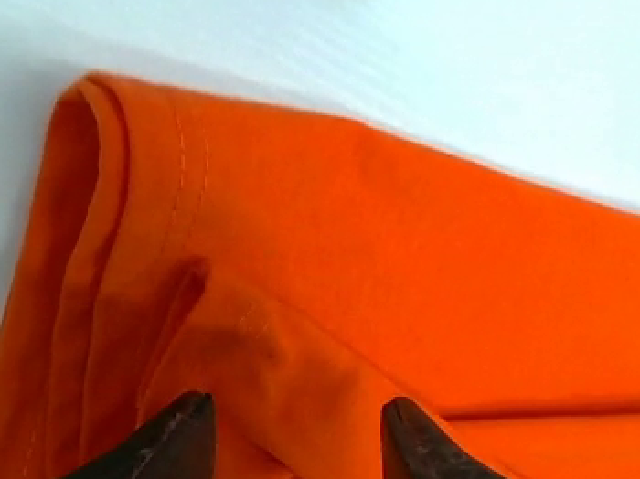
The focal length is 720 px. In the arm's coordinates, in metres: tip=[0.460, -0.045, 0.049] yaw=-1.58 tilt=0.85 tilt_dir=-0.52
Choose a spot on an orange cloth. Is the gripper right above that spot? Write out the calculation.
Orange cloth: at (304, 266)
Going straight down, the gripper lands at: (255, 384)
Error right in the picture ~ 0.016 m
Error up in the picture ~ 0.027 m
Picture right, in the arm's axes = (cos(yaw), sin(yaw)) = (cos(-1.58), sin(-1.58)) = (-0.009, -1.000)
Picture up, in the arm's axes = (-sin(yaw), cos(yaw)) = (1.000, -0.009)
Move = error right * picture right + error up * picture up = 0.016 * (-0.009, -1.000) + 0.027 * (1.000, -0.009) = (0.027, -0.016) m
Target = tip + move = (0.460, -0.045) + (0.027, -0.016) = (0.487, -0.061) m
Length of the move = sqrt(0.027**2 + (-0.016)**2) = 0.031 m
Lined up (within 0.02 m)? 0.031 >= 0.02, so no
